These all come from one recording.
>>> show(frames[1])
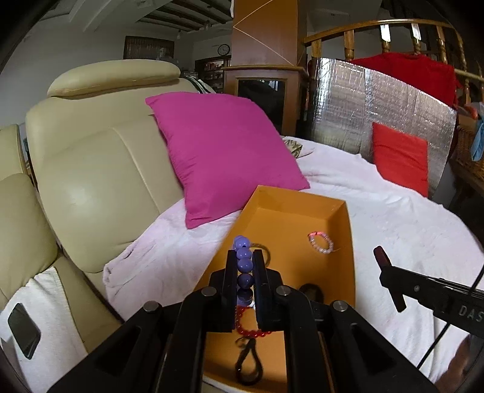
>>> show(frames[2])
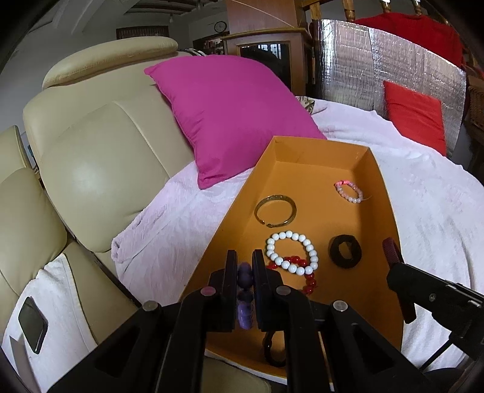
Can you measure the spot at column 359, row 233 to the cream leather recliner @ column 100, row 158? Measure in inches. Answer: 18.5 inches
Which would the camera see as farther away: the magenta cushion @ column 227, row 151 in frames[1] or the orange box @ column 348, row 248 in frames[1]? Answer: the magenta cushion
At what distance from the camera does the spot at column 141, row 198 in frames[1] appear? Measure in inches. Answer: 14.5 inches
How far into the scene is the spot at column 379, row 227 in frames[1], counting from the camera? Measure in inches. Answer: 15.2 inches
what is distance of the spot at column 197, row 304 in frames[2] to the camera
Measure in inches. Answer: 2.8 inches
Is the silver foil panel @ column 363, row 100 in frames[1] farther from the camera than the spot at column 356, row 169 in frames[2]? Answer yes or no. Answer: yes
